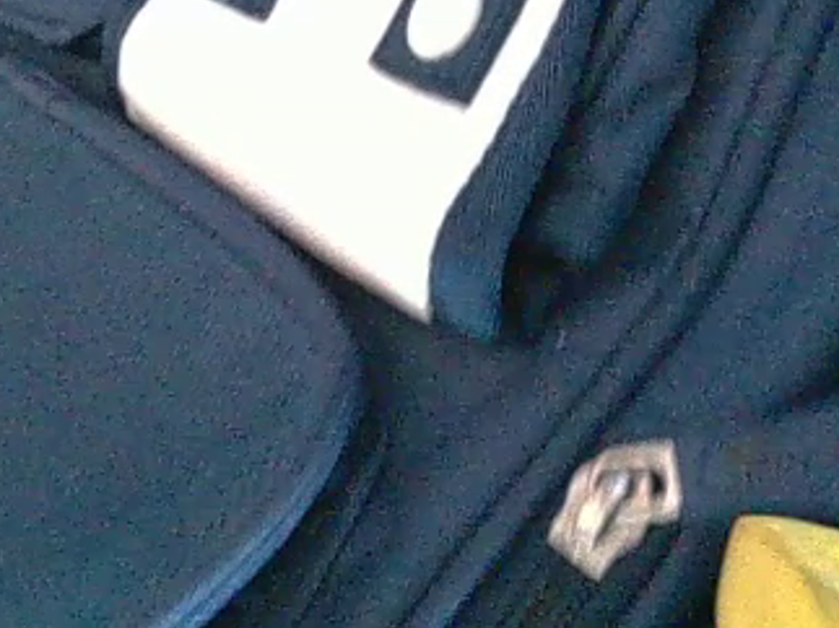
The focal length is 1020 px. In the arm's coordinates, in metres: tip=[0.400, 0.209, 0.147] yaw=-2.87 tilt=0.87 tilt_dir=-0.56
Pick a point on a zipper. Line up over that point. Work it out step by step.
Zipper: pixel (614, 509)
Spot straight below the gripper: (574, 508)
Offset right in the picture ≈ 0.005 m
Offset up in the picture ≈ 0.000 m
Picture right, in the arm's axes = (cos(yaw), sin(yaw)) = (cos(-2.87), sin(-2.87)) = (-0.963, -0.268)
Picture up, in the arm's axes = (-sin(yaw), cos(yaw)) = (0.268, -0.963)
Move = offset right * picture right + offset up * picture up = 0.005 * (-0.963, -0.268) + 0.000 * (0.268, -0.963) = (-0.005, -0.001) m
Target = tip + move = (0.400, 0.209) + (-0.005, -0.001) = (0.395, 0.208) m
Length of the move = sqrt((-0.005)^2 + (-0.001)^2) = 0.005 m
Already lined up (within 0.02 m)? 0.005 < 0.02, so yes
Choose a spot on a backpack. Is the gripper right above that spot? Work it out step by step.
Backpack: pixel (401, 73)
Spot straight below the gripper: (574, 508)
Offset right in the picture ≈ -0.030 m
Offset up in the picture ≈ 0.063 m
Picture right, in the arm's axes = (cos(yaw), sin(yaw)) = (cos(-2.87), sin(-2.87)) = (-0.963, -0.268)
Picture up, in the arm's axes = (-sin(yaw), cos(yaw)) = (0.268, -0.963)
Move = offset right * picture right + offset up * picture up = -0.030 * (-0.963, -0.268) + 0.063 * (0.268, -0.963) = (0.046, -0.053) m
Target = tip + move = (0.400, 0.209) + (0.046, -0.053) = (0.446, 0.156) m
Length of the move = sqrt(0.046^2 + (-0.053)^2) = 0.070 m
Lined up (within 0.02 m)? 0.070 >= 0.02, so no
